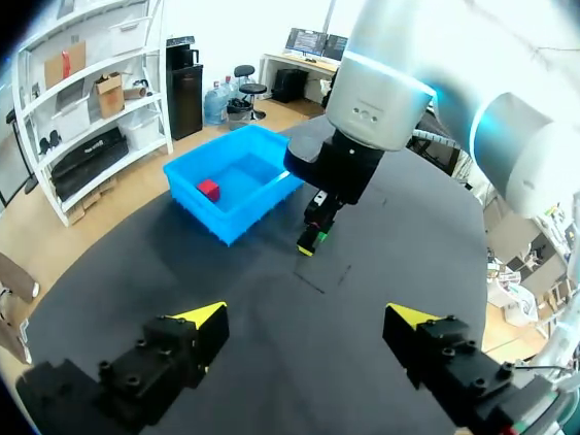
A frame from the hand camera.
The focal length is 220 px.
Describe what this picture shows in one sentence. A white robot arm with a black gripper reaches down over a dark table beside a blue bin holding a red cube, with another gripper's black and yellow fingers in the foreground and shelves of boxes in the room behind.
Relative to the blue plastic box near [236, 208], how far back does the red cube near [208, 189] sit? Report lengths in cm. Answer in JSON. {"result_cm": 6.7}
I'd like the distance from the camera to the spot at [412, 308]. Report lengths in cm. Answer in JSON. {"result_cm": 28.5}
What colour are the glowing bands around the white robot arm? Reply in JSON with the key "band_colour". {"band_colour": "light blue"}
